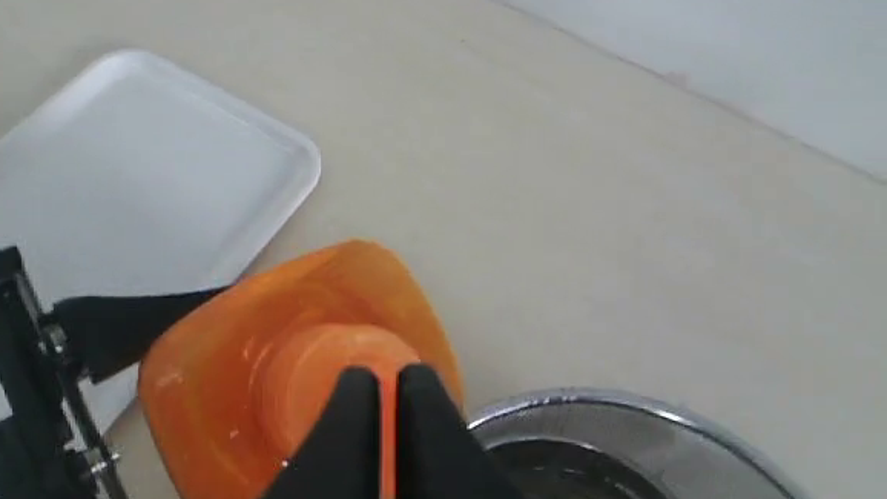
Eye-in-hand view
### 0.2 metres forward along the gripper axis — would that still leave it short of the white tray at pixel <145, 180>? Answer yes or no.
Yes.

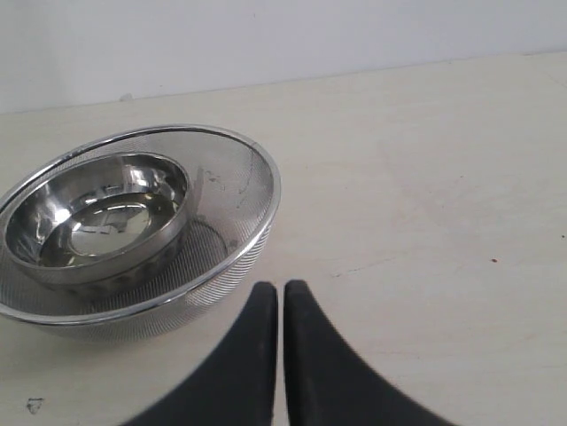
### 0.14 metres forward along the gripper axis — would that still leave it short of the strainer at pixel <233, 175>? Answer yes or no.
Yes.

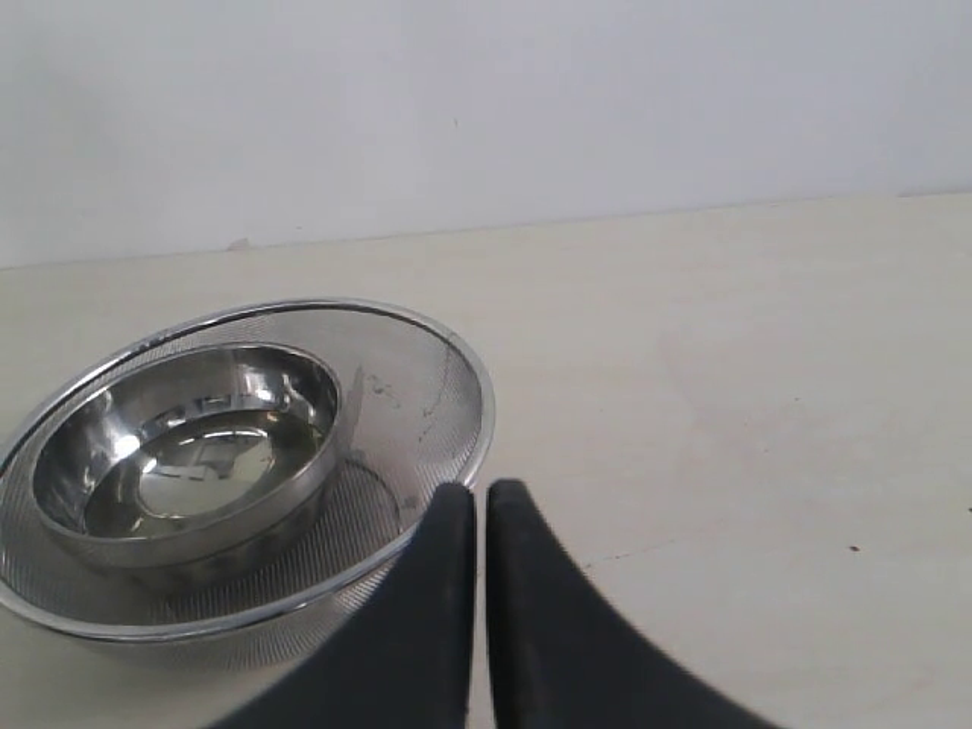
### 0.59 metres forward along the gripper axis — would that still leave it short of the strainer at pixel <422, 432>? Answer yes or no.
No.

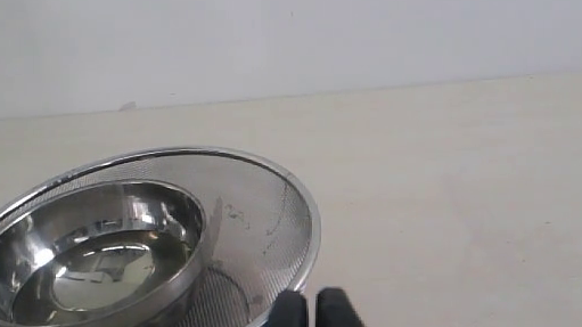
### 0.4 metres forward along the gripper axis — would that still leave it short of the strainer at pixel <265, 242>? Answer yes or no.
No.

